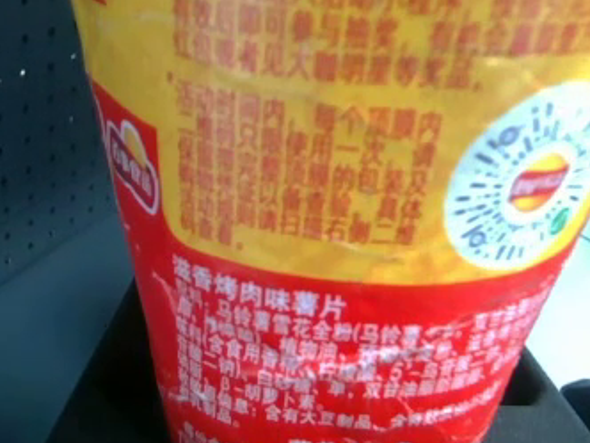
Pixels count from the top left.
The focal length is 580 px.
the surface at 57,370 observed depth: 38 cm.
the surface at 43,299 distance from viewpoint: 43 cm.
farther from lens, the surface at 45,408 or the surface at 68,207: The surface at 68,207.
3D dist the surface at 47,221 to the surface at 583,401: 47 cm.
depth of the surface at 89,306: 44 cm.
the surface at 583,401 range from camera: 50 cm.
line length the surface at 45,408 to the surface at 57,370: 3 cm.
